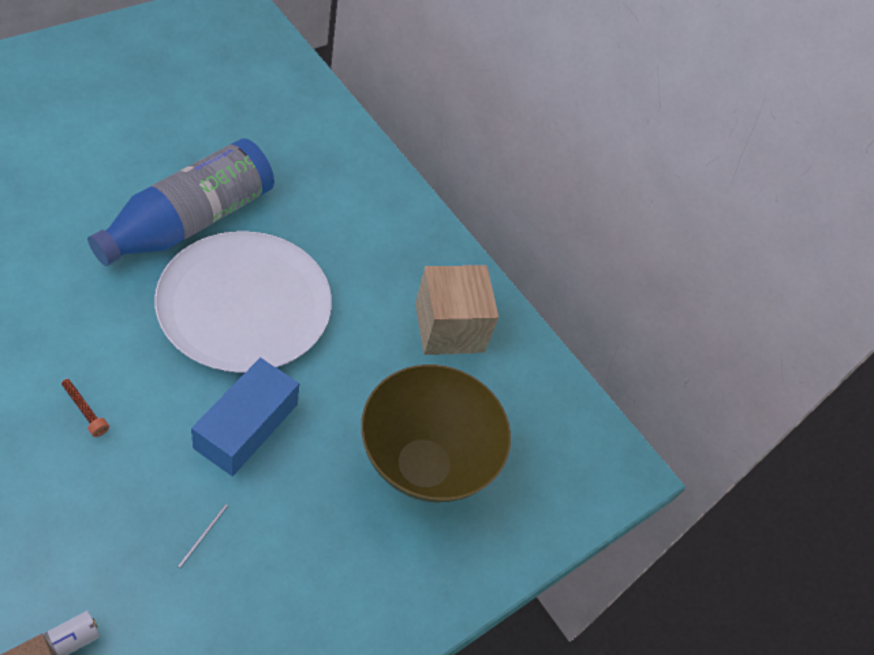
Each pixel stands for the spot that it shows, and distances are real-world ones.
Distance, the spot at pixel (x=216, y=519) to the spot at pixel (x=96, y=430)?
~12.0 cm

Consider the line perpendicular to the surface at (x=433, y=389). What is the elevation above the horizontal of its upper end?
~28°

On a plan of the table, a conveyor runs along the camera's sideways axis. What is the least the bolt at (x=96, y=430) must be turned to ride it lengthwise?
~49°

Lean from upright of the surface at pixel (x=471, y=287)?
~90°

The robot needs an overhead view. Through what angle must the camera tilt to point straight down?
~36°

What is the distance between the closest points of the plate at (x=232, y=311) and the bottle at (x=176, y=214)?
~0.7 cm

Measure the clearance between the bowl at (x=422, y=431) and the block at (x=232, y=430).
~6.4 cm

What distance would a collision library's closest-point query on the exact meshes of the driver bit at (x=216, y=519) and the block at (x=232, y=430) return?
~2.4 cm

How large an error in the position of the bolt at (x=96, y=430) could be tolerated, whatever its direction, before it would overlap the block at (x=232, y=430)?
~6.8 cm

